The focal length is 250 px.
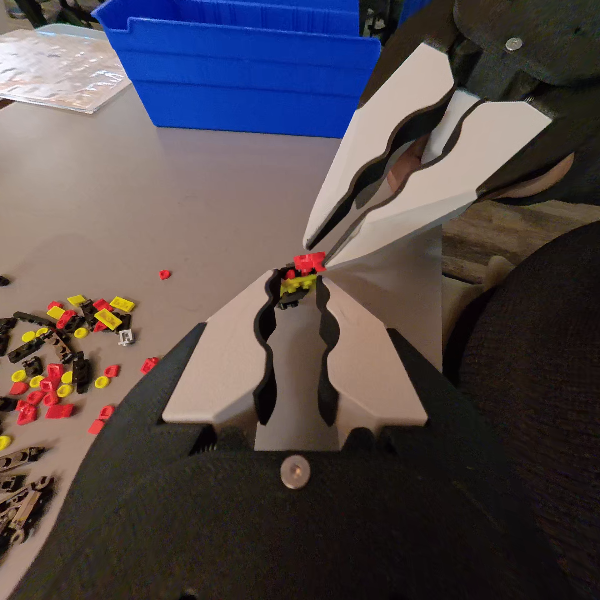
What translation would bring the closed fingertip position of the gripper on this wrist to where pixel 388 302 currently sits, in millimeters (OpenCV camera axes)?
(77, 16, 67)

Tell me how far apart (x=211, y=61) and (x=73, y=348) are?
0.310 meters

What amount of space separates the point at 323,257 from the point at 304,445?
122 mm

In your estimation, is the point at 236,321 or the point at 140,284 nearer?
the point at 236,321

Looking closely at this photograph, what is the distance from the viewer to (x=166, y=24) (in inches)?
9.53

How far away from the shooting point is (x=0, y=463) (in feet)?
0.469

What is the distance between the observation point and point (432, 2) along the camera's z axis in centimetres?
11.3

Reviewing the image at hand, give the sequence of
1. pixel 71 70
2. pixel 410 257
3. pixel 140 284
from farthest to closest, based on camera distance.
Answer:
pixel 71 70, pixel 410 257, pixel 140 284

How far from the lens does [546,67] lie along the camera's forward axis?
3.81 inches

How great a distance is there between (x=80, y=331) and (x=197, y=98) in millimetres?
291

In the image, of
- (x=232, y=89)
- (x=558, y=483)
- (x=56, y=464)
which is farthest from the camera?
(x=232, y=89)

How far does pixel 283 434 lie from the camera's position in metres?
0.165

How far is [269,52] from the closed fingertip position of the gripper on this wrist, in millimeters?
266

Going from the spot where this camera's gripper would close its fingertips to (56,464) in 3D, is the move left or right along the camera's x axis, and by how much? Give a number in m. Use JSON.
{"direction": "left", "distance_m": 0.145}

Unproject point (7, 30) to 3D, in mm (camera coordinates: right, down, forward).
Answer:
(-1860, -1711, 1600)

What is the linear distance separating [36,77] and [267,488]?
0.634 metres

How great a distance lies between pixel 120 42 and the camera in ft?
0.835

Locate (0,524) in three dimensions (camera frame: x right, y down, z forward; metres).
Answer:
(-0.156, 0.117, 0.131)

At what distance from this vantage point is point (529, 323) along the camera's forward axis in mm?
182

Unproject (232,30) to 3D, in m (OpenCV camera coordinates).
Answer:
(-0.065, -0.261, 0.244)

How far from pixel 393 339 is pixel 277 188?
0.822 ft

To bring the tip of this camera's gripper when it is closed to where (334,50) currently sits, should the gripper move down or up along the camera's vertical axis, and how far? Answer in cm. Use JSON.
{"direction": "up", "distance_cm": 24.0}

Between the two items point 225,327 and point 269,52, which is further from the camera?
point 269,52

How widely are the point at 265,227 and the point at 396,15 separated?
1903mm

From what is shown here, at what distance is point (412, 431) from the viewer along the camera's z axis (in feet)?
0.201

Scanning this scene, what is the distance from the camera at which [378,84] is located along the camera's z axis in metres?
0.111

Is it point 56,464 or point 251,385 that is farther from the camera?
point 56,464
